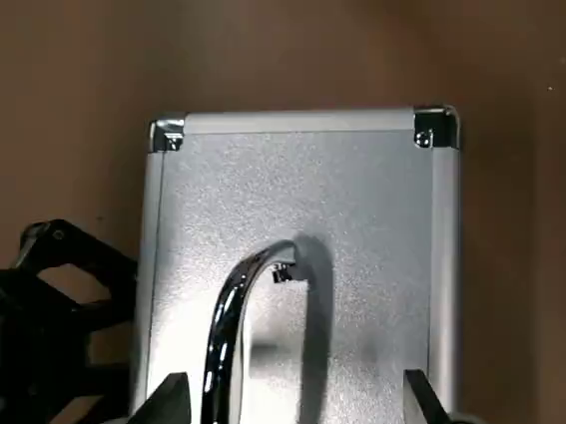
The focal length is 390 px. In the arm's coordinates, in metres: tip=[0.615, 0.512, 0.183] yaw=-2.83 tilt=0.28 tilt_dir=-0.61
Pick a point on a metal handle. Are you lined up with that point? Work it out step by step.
Metal handle: at (230, 349)
Going straight down, the gripper lands at: (308, 367)
Error right in the image ≈ -0.018 m
Error up in the image ≈ 0.014 m
Image right, in the arm's axes = (cos(yaw), sin(yaw)) = (cos(-2.83), sin(-2.83)) = (-0.952, -0.307)
Image up, in the arm's axes = (-sin(yaw), cos(yaw)) = (0.307, -0.952)
Move = error right · image right + error up · image up = -0.018 · (-0.952, -0.307) + 0.014 · (0.307, -0.952) = (0.021, -0.008) m
Goal = tip + move = (0.615, 0.512) + (0.021, -0.008) = (0.636, 0.504) m
Length of the move = √(0.021² + (-0.008)²) = 0.022 m
Lined up (within 0.02 m)? 0.022 ≥ 0.02, so no
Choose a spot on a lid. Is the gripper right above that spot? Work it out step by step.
Lid: at (300, 280)
Going straight down, the gripper lands at: (308, 367)
Error right in the image ≈ -0.003 m
Error up in the image ≈ 0.039 m
Image right, in the arm's axes = (cos(yaw), sin(yaw)) = (cos(-2.83), sin(-2.83)) = (-0.952, -0.307)
Image up, in the arm's axes = (-sin(yaw), cos(yaw)) = (0.307, -0.952)
Move = error right · image right + error up · image up = -0.003 · (-0.952, -0.307) + 0.039 · (0.307, -0.952) = (0.015, -0.036) m
Goal = tip + move = (0.615, 0.512) + (0.015, -0.036) = (0.630, 0.476) m
Length of the move = √(0.015² + (-0.036)²) = 0.039 m
Lined up (within 0.02 m)? 0.039 ≥ 0.02, so no
